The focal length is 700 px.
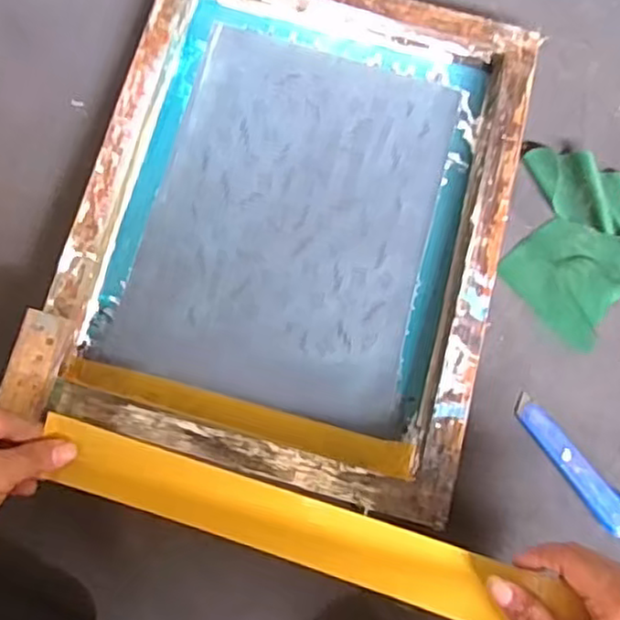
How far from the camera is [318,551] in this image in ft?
1.72

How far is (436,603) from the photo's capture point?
49.7 centimetres

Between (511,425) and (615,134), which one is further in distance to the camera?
(615,134)

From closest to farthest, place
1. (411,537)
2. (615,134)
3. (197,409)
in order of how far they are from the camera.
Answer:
(411,537) → (197,409) → (615,134)

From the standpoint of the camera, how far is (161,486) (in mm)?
519

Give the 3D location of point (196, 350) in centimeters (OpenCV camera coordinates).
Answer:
(-10.2, 3.5, 61.2)

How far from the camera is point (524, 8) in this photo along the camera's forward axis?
0.71m

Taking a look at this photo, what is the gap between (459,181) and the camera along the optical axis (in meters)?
0.66

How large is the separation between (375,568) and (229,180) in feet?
1.15

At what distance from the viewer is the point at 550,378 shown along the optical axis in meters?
0.63

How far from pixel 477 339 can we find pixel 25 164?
436 mm

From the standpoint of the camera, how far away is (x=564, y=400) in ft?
2.06

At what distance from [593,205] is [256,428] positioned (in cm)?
36.2

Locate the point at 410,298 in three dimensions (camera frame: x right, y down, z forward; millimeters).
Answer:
(87, -11, 635)

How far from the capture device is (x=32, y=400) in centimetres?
52.8

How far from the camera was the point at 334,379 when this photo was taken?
61.5 centimetres

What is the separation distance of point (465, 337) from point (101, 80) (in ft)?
1.35

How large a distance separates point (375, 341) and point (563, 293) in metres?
0.17

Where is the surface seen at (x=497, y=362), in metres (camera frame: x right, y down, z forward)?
(0.163, 0.045, 0.634)

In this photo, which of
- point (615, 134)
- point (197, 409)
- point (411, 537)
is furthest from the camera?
point (615, 134)

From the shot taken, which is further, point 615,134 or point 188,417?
point 615,134

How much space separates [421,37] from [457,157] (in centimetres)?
11.8
